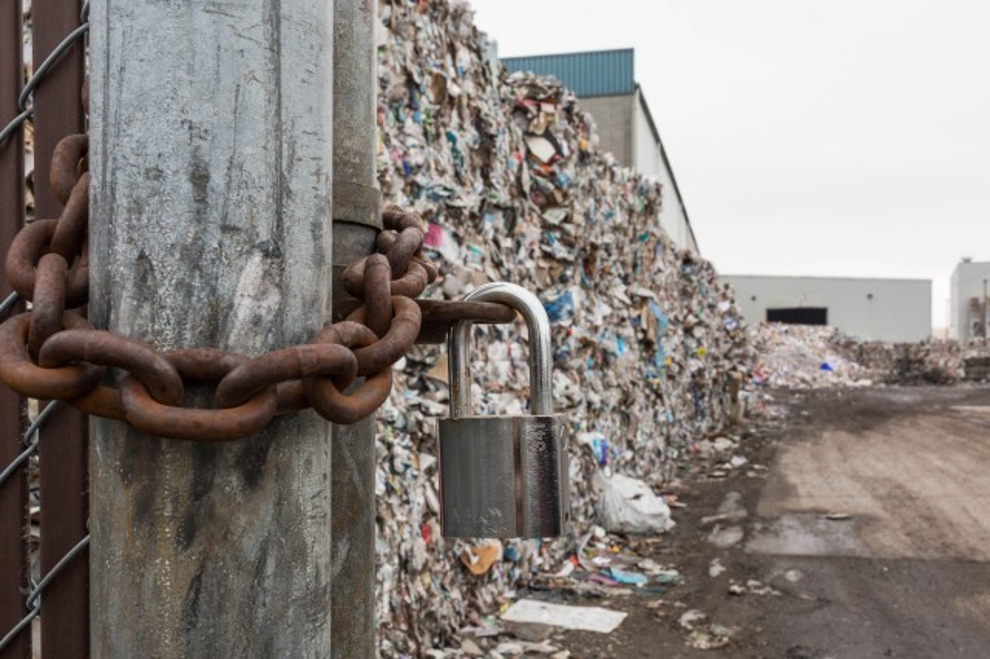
**How long is the silver padlock located at (x=502, y=446) from one end to the other (meters)? Answer in JSON.**
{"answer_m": 0.103}

**If I drew a straight line from the silver padlock located at (x=502, y=446) to the padlock shackle located at (x=536, y=348), how long would it be (meters)? Answer in JSON.**
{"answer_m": 0.043}

**How far should the jaws open to grab the silver padlock located at (x=502, y=446) (meters)? Answer in JSON.**
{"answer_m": 0.050}

**The padlock shackle located at (x=536, y=348): how wide (meters)? Answer in JSON.**
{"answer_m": 0.043}

